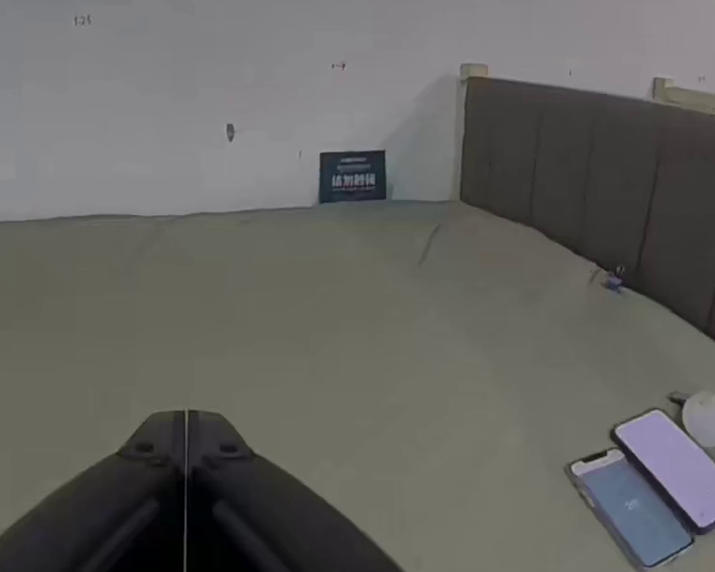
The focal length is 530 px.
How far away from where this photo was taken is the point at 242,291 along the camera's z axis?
0.79 m

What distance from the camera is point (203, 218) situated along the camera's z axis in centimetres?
111.2

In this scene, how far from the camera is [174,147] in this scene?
3.735ft

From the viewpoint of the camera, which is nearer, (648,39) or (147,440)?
(147,440)

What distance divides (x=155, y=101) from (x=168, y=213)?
0.27 metres

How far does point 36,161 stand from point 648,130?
1.23 meters

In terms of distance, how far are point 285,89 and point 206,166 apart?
0.27 meters

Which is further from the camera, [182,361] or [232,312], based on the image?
[232,312]

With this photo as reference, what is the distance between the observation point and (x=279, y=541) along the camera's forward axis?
0.236 feet

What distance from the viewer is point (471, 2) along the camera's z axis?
125.9 centimetres

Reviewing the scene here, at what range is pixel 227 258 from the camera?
0.91 metres

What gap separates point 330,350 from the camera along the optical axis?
662 millimetres

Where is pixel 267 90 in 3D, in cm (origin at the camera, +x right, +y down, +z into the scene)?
(-19.8, -45.4, 116.6)

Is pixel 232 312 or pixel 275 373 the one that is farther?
pixel 232 312

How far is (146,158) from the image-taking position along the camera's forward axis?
112.5cm

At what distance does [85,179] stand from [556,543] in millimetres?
1146

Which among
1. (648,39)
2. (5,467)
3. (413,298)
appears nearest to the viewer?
(5,467)

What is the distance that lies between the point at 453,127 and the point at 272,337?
92.3cm

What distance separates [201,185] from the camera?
1197mm

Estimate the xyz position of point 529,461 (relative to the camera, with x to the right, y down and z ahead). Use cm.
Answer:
(17.5, 17.3, 50.3)

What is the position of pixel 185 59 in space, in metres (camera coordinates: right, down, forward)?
(-0.372, -0.509, 1.069)

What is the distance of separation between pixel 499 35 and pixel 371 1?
38.6cm

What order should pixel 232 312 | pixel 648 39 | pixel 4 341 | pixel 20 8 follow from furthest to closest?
pixel 648 39, pixel 20 8, pixel 232 312, pixel 4 341
